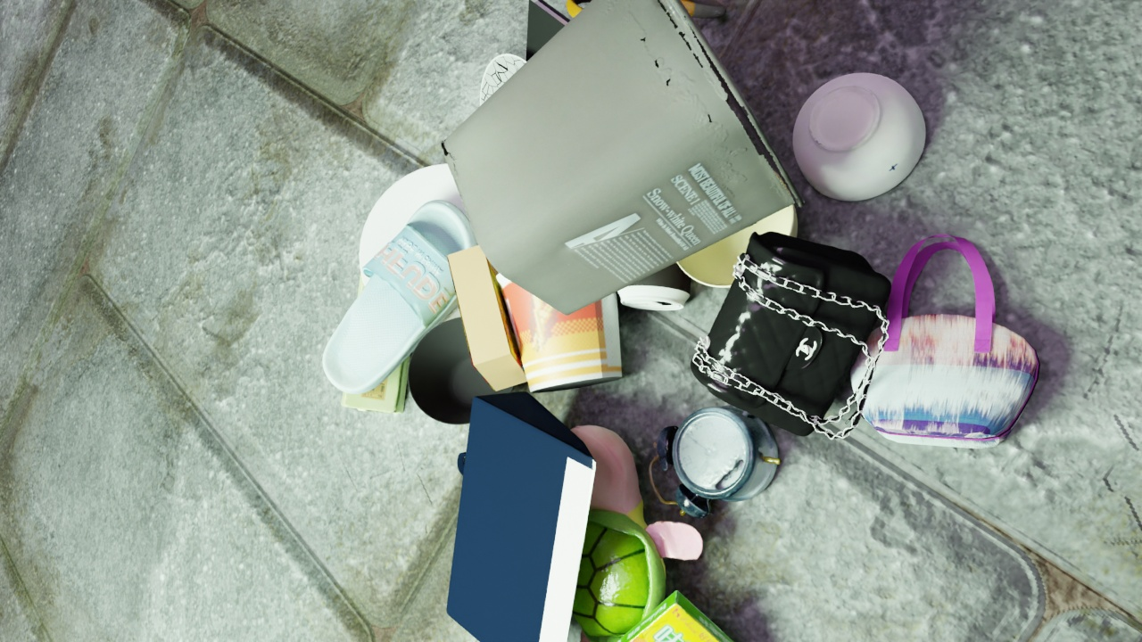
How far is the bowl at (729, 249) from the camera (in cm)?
76.0
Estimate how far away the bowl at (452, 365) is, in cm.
91.4
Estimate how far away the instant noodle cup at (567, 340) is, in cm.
82.9
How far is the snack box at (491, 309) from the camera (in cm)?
85.6
